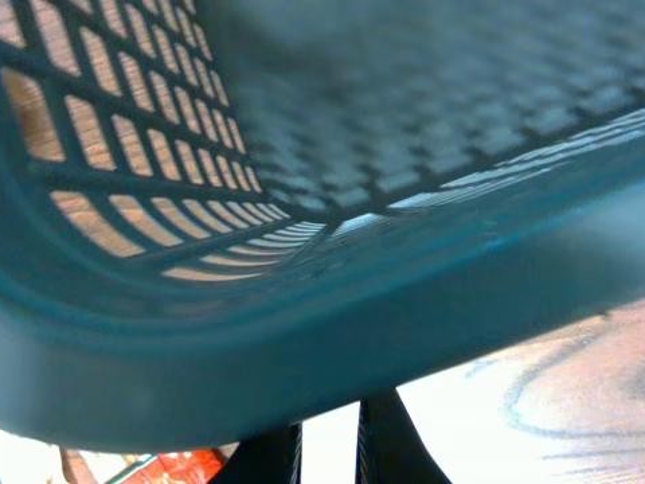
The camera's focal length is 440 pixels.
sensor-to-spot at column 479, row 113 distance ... 30.1 cm
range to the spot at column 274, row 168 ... 31.2 cm
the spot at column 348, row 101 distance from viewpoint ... 30.8 cm
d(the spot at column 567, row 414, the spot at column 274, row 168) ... 28.0 cm
